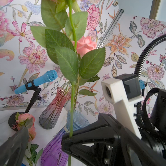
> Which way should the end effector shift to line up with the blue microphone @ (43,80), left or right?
Left, judging by the image.
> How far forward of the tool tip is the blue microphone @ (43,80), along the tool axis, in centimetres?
About 31.4 centimetres.
